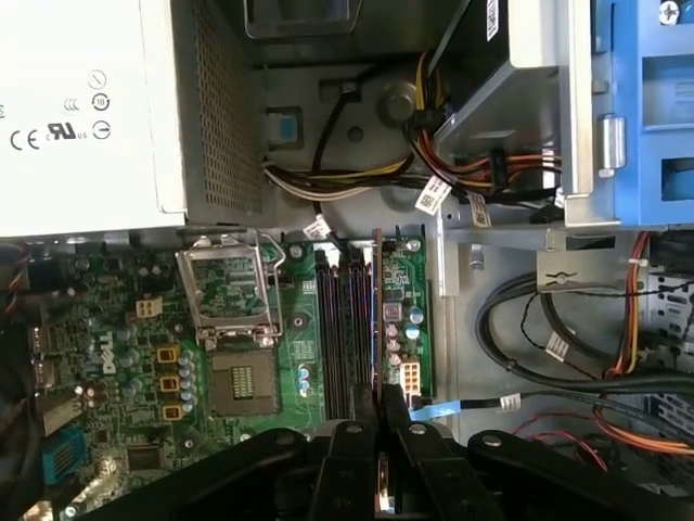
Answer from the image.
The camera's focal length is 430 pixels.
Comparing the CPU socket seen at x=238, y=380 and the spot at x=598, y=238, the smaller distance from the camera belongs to the spot at x=598, y=238.
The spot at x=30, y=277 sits 24 cm from the camera.
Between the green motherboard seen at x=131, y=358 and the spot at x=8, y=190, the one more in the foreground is the spot at x=8, y=190.
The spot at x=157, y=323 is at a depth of 27 cm.
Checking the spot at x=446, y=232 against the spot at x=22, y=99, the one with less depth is the spot at x=22, y=99.
